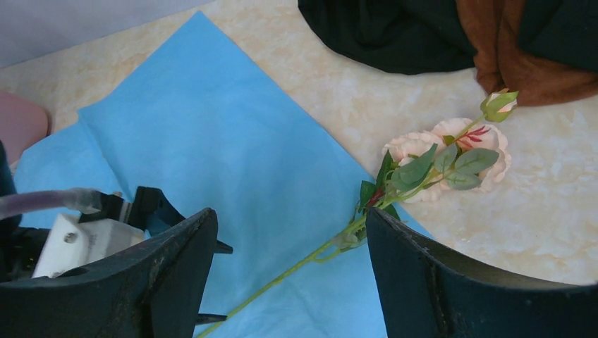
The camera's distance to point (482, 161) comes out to 26.4 cm.
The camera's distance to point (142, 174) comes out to 44.3 cm.
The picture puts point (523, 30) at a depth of 29.4 cm.
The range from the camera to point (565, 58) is 28.4 cm.
